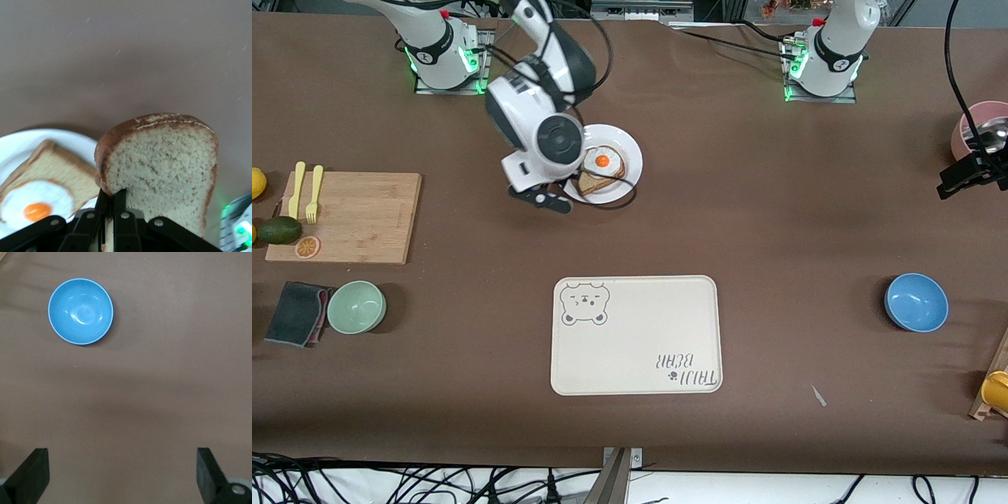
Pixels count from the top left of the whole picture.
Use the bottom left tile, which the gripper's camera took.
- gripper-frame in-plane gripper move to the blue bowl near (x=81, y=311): 0.118 meters to the left, then 0.132 meters up
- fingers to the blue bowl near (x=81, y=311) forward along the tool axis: 0.401 meters
